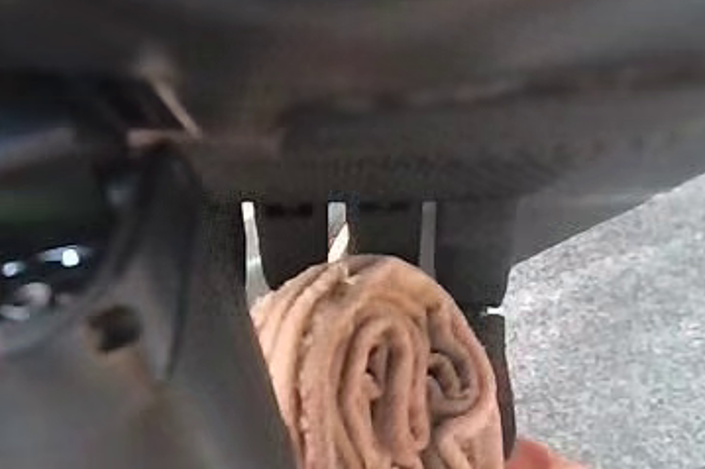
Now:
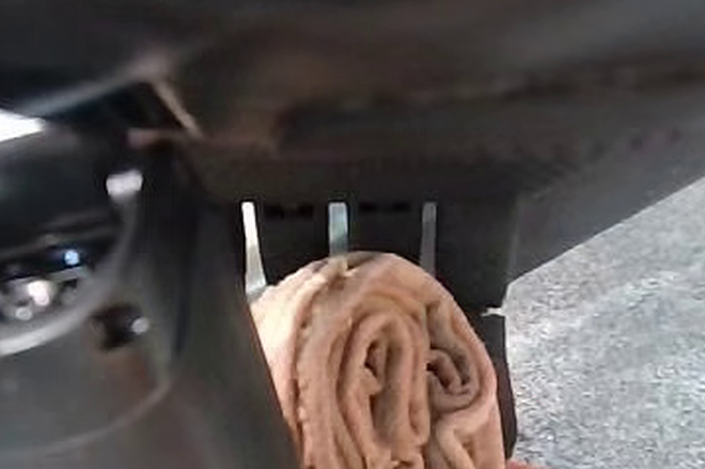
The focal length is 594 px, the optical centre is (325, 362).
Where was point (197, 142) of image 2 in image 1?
on the gripper
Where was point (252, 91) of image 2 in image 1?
on the gripper
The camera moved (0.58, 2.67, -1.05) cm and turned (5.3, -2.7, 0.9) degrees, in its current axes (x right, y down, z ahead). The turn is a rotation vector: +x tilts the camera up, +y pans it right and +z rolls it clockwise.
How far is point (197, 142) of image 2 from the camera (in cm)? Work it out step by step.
Same point in image 1: it moves with the camera, so can't triangulate
Estimated depth ≈ 6.1 cm
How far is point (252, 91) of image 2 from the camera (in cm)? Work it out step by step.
Same point in image 1: it moves with the camera, so can't triangulate
Estimated depth ≈ 4.7 cm
